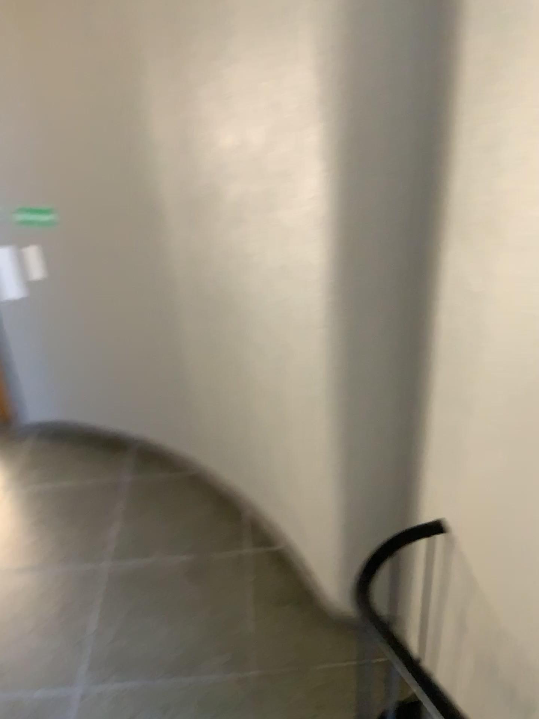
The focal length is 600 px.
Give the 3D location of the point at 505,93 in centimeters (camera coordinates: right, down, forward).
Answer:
(50, -55, 127)

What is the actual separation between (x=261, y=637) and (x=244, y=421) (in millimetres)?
992

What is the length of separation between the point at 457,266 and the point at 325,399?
0.82 metres

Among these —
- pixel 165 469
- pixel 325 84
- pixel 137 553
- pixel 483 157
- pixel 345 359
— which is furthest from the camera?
pixel 165 469

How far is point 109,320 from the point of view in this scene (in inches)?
141

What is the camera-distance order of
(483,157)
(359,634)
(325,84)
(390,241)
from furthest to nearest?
(359,634) > (390,241) > (325,84) > (483,157)

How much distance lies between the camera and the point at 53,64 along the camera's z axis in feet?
9.83

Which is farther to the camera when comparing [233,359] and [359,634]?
[233,359]

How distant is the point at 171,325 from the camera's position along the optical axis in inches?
129

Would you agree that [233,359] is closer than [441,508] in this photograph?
No

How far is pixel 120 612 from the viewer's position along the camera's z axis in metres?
2.78

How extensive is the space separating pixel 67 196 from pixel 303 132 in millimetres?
1868

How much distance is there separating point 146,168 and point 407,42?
160 cm

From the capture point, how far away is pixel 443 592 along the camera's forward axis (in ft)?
6.36

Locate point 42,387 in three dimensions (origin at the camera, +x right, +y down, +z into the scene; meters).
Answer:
(-1.54, 0.24, 4.09)

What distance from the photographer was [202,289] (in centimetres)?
295

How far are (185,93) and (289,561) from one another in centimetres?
222

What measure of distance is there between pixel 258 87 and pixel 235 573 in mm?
2180

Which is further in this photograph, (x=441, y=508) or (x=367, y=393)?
(x=367, y=393)

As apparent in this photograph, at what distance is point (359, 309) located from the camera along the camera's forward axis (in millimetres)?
2027

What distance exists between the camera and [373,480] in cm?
232

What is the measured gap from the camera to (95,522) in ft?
10.9

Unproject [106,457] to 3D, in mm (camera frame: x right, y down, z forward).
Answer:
(-1038, 682, 3867)
